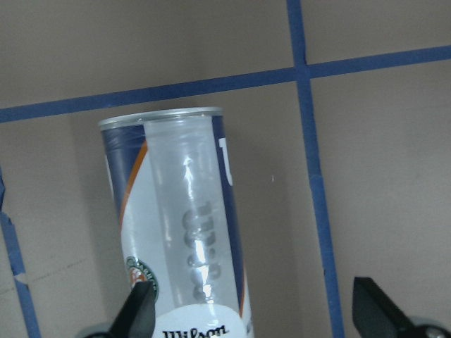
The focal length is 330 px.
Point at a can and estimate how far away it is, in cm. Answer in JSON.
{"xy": [171, 181], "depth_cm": 17.1}
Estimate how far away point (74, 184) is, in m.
0.24
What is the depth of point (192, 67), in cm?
23.5
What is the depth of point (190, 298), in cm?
17.8
